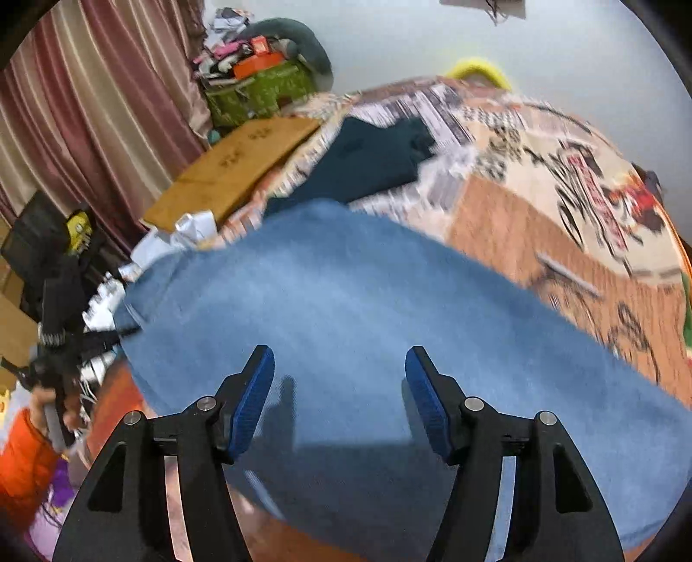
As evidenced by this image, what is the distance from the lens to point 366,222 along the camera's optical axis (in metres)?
0.237

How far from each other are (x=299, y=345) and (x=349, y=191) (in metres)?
0.212

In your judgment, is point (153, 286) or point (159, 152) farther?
point (159, 152)

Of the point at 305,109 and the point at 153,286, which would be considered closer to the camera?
the point at 153,286

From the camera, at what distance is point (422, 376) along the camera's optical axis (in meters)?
0.091

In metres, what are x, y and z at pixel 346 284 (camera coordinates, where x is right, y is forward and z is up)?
(0.005, 0.199, 0.002)

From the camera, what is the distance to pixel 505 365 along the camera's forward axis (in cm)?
14.5

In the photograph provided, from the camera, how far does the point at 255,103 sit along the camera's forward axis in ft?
3.898

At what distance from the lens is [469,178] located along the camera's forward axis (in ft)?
0.845

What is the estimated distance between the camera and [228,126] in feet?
4.687

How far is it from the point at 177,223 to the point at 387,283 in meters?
0.514

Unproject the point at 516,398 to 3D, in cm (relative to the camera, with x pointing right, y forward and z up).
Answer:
(11.1, 13.0, -7.0)

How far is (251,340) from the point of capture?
169 millimetres

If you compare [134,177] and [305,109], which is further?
[134,177]

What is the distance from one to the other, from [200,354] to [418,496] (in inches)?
6.38

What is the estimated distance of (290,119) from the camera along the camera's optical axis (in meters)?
0.711

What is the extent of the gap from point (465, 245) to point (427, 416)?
187mm
